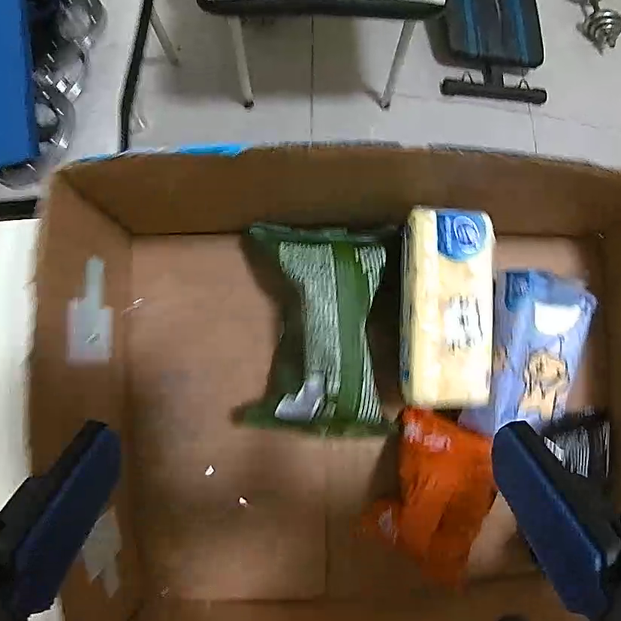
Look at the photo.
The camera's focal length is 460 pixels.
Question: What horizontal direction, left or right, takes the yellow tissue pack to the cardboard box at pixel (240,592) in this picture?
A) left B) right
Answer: A

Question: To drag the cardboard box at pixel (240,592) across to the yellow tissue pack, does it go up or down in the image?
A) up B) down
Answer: A

